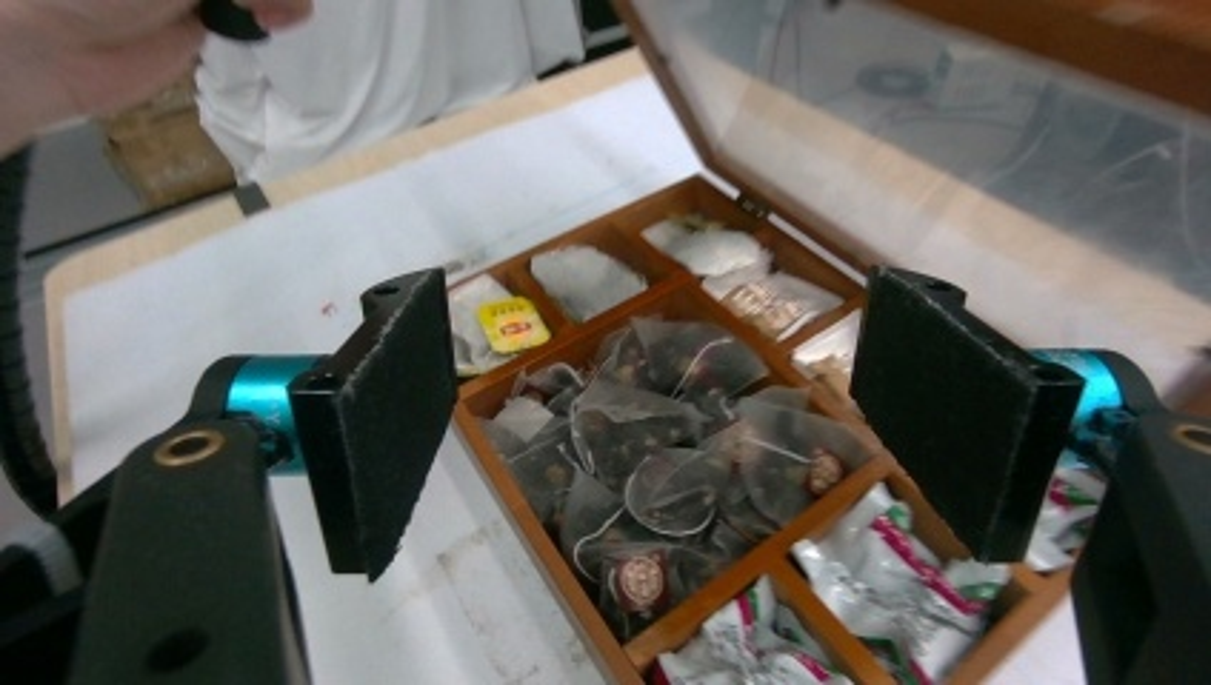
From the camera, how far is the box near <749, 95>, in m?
0.242 metres
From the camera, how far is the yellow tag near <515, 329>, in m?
0.291 metres
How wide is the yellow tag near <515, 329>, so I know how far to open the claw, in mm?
26 millimetres
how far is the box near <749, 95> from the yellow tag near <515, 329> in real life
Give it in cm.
14.3 centimetres
